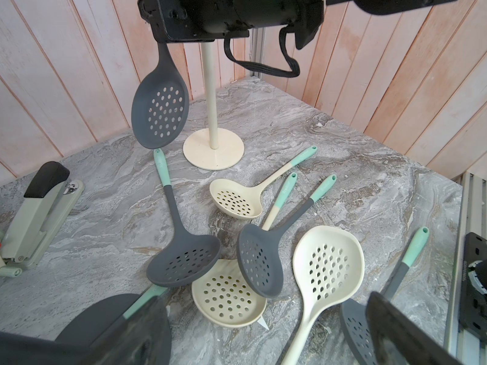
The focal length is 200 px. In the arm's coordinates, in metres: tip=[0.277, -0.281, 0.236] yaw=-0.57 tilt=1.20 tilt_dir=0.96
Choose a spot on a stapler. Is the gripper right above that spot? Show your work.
Stapler: at (42, 202)
Spot straight below the gripper: (248, 352)
Error right in the picture: about -0.316 m
Error up in the picture: about 0.161 m
Picture right, in the arm's axes = (cos(yaw), sin(yaw)) = (cos(-0.57), sin(-0.57)) = (0.842, -0.540)
Picture up, in the arm's axes = (-sin(yaw), cos(yaw)) = (0.540, 0.842)
Move = error right * picture right + error up * picture up = -0.316 * (0.842, -0.540) + 0.161 * (0.540, 0.842) = (-0.179, 0.306) m
Target = tip + move = (0.277, -0.281) + (-0.179, 0.306) = (0.098, 0.025) m
Distance to move = sqrt((-0.179)^2 + 0.306^2) = 0.355 m
Lined up (within 0.02 m)? 0.355 >= 0.02, so no
